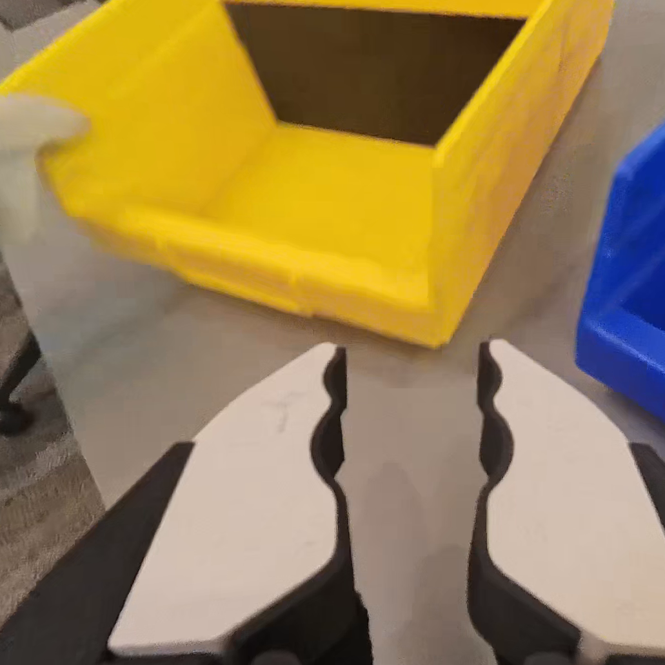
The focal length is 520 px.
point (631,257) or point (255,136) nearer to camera Point (631,257).
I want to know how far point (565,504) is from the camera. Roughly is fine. 7 centimeters.
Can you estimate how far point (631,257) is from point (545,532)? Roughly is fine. 13 centimeters.
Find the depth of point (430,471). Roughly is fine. 20 centimeters.
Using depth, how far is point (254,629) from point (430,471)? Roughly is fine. 15 centimeters.
